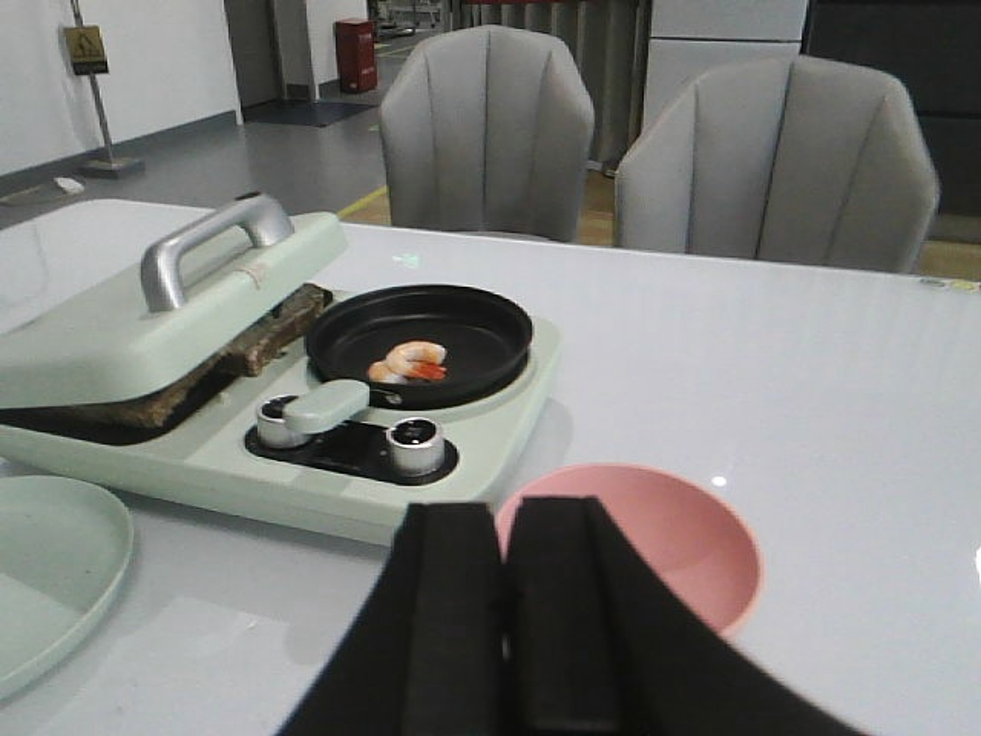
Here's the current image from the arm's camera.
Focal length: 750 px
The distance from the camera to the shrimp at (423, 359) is 52.3 cm.
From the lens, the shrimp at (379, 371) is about 51.7 cm away.
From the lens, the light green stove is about 44.4 cm away.
